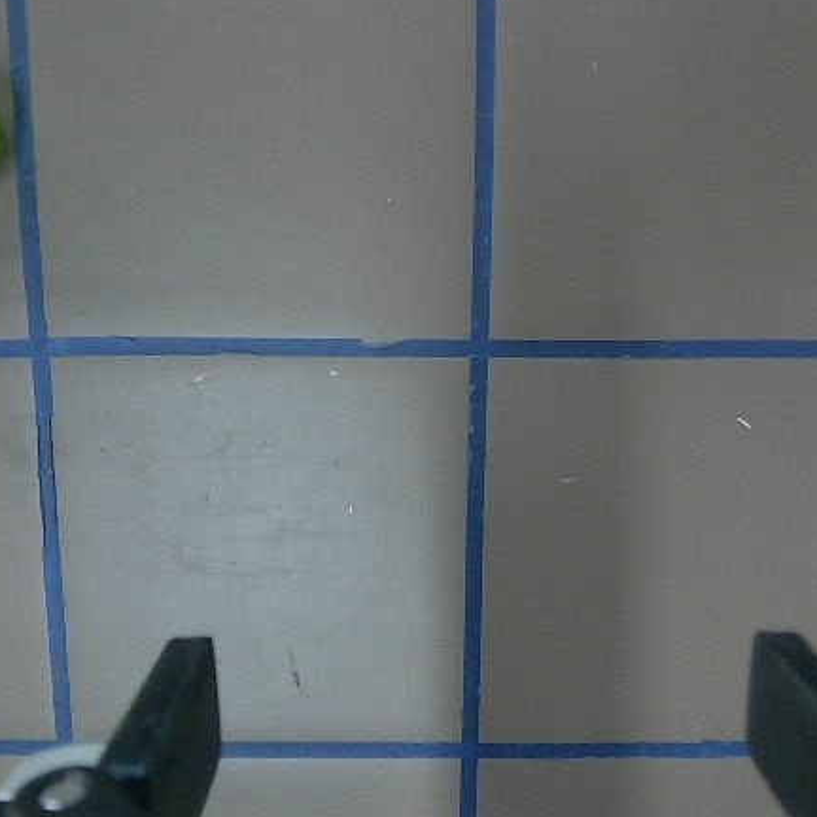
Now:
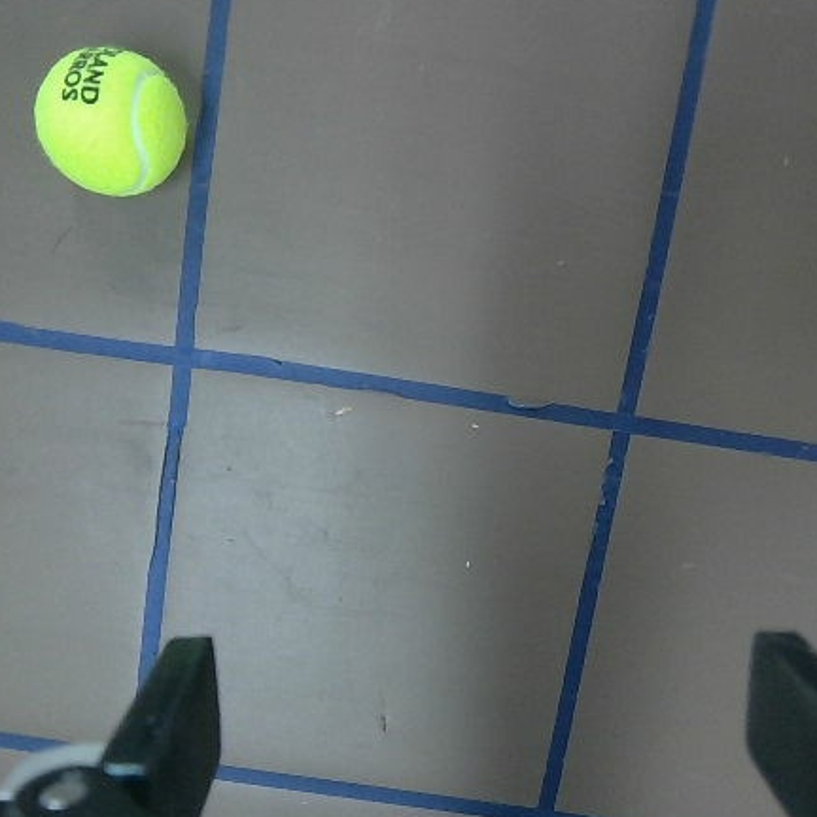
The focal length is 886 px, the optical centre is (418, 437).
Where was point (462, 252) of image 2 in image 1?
[290, 204]
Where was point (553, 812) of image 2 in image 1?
[477, 744]
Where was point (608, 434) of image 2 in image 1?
[465, 361]
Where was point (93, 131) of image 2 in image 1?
out of view
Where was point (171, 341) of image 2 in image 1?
[24, 334]
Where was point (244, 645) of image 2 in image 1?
[148, 622]
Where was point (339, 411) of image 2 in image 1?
[198, 378]
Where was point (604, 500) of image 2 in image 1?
[473, 427]
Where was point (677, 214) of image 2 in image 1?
[495, 134]
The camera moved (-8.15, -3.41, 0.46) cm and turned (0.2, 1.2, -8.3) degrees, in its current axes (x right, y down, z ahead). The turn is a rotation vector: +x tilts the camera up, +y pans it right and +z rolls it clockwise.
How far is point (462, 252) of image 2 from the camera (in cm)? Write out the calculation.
Match in image 1: (290, 204)
Lens distortion: small
Corrected for the turn = (290, 204) rotated by (-0.2, -1.2, 8.3) degrees = (306, 189)
Disparity in x = 306 - 462 = -156 px
Pixels from centre = 306 - 418 = -112 px
Depth = (focal length × move right - pixels from centre × move ahead) / disparity = (886 × (-8.15) - (-112) × 0.46) / (-156) = (-7220.9 - (-51.52)) / (-156) = -7169.38 / (-156) = 46.0 cm
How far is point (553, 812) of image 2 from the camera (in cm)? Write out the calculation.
Match in image 1: (477, 744)
Lens distortion: small
Corrected for the turn = (477, 744) rotated by (-0.2, -1.2, 8.3) degrees = (413, 751)
Disparity in x = 413 - 553 = -140 px
Pixels from centre = 413 - 418 = -5 px
Depth = (focal length × move right - pixels from centre × move ahead) / disparity = (886 × (-8.15) - (-5) × 0.46) / (-140) = (-7220.9 - (-2.3)) / (-140) = -7218.6 / (-140) = 51.6 cm
